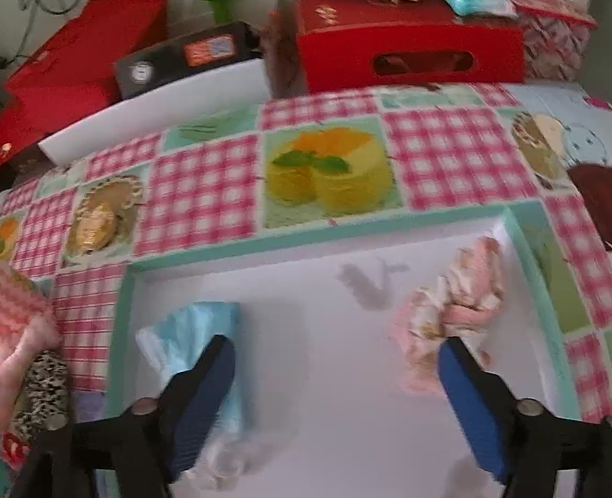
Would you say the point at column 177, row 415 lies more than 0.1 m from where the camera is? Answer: no
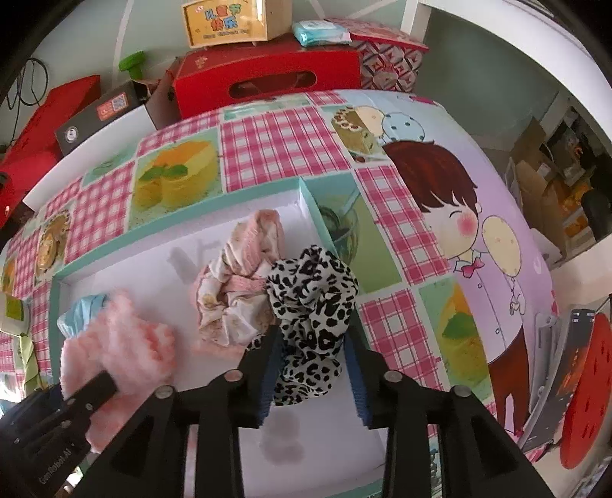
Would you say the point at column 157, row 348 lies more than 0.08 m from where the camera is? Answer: yes
